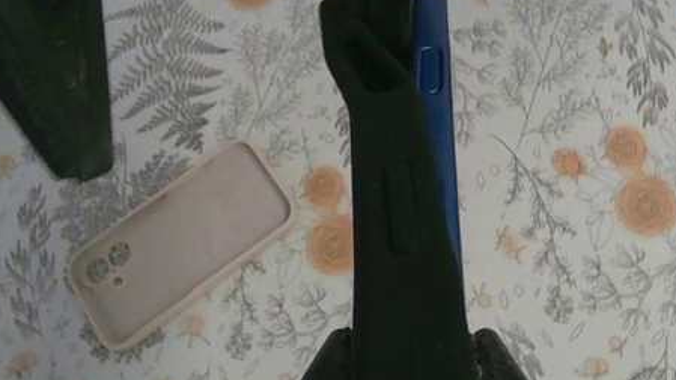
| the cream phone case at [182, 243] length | 0.151 m. |
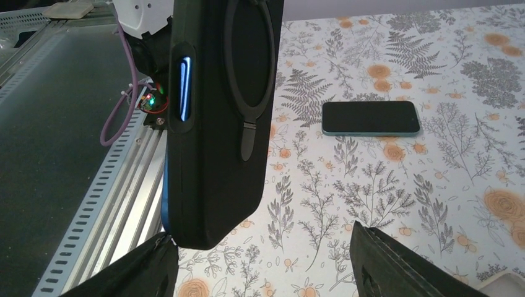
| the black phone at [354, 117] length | 0.147 m. |
